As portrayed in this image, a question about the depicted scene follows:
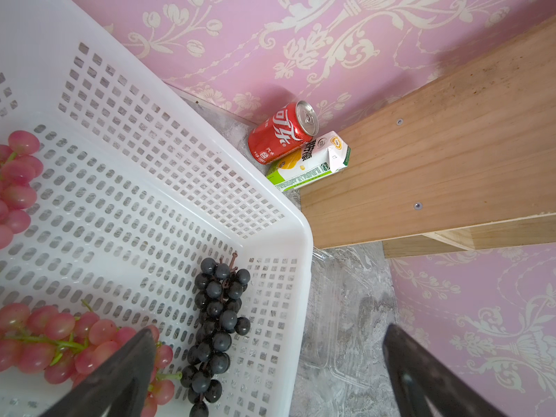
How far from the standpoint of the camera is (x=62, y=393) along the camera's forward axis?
0.19 m

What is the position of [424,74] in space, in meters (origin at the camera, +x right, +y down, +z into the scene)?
(0.241, -0.208, 0.394)

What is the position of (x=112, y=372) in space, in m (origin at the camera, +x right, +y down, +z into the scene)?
(-0.050, 0.047, 0.070)

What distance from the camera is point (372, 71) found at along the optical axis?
0.38 m

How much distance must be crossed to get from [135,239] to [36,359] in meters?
0.12

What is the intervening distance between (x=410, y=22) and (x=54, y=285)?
47.7 cm

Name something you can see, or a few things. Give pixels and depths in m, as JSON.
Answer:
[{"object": "white perforated plastic basket", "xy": [155, 180], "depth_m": 0.275}, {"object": "red cola can", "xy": [282, 134], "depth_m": 0.356}, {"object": "white-and-green carton", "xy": [310, 162], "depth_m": 0.370}]

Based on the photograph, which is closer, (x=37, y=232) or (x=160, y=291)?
(x=37, y=232)

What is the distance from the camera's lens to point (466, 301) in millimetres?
669

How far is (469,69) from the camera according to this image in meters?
0.32

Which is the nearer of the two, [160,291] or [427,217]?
[160,291]

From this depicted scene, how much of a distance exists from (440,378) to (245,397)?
23.8 centimetres

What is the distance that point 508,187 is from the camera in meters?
0.27

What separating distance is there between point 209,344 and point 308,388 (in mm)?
235

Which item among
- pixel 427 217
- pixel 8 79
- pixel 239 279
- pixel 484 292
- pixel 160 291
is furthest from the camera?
pixel 484 292

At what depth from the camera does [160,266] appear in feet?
0.87

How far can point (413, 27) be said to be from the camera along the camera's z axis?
31.0 centimetres

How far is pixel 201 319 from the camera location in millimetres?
275
